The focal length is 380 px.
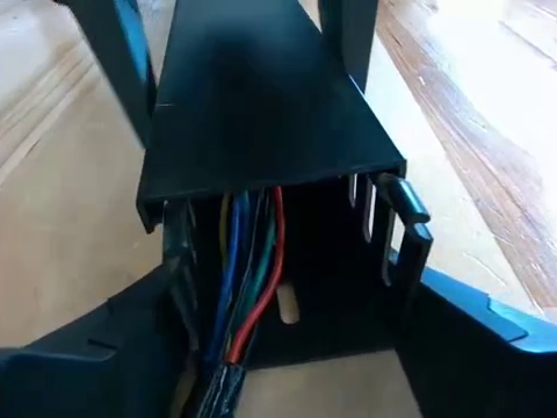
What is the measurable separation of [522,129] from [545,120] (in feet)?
0.05

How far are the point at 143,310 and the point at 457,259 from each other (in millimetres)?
110

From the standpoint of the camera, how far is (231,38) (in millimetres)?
140

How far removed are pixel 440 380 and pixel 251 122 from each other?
73mm

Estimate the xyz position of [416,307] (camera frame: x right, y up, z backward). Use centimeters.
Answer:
(3.1, -2.2, -8.7)

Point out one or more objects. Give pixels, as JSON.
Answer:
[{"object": "cables", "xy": [245, 279]}]

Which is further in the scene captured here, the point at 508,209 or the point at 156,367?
the point at 508,209

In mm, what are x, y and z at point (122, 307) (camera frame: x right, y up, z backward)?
(-29, -18, -70)

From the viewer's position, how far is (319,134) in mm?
92

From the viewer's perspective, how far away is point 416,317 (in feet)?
0.29

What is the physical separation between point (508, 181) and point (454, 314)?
4.41 inches

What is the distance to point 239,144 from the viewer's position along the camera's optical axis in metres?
0.09

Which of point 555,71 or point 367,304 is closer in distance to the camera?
point 367,304

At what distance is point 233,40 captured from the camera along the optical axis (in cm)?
13.8

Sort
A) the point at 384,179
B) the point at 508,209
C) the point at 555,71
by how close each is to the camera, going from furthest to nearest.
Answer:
the point at 555,71, the point at 508,209, the point at 384,179

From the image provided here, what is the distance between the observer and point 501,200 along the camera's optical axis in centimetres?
15.4

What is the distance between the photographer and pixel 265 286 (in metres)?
0.12

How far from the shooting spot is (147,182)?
0.265 feet
